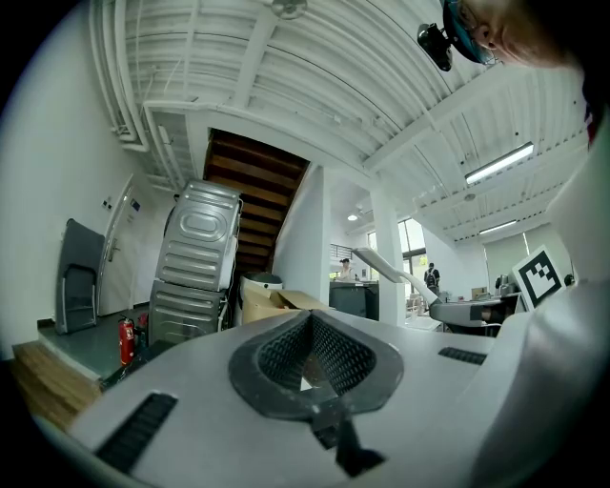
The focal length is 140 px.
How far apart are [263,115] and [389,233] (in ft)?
6.131

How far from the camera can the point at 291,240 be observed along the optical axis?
2.127 m

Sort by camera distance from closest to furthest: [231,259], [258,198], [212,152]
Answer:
[231,259], [212,152], [258,198]

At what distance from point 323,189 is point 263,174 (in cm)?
81.1

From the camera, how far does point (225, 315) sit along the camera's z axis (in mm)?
959

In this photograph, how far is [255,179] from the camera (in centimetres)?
172.8

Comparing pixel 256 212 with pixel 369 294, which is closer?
pixel 369 294

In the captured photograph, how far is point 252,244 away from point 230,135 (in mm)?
1718

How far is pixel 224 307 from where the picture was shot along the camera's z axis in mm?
925

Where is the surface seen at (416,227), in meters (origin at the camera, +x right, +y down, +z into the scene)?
(5.019, -0.698, 5.702)

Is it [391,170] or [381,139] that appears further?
[391,170]

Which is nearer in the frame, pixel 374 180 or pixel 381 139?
pixel 381 139

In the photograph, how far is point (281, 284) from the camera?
1.787 meters

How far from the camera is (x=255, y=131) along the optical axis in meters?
1.178

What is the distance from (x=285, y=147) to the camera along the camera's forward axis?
1.382m

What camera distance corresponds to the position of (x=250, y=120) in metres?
1.062

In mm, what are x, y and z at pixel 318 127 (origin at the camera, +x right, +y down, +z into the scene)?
(131, -1302, 1365)

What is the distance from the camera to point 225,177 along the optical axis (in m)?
1.656

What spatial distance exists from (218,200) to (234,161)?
2.910ft

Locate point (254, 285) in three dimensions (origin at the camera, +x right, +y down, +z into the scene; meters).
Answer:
(-0.479, 0.389, 1.222)

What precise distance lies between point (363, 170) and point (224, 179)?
5.968 feet

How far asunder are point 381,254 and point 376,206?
69.7 centimetres

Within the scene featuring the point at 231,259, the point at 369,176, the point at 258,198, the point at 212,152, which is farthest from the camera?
the point at 258,198
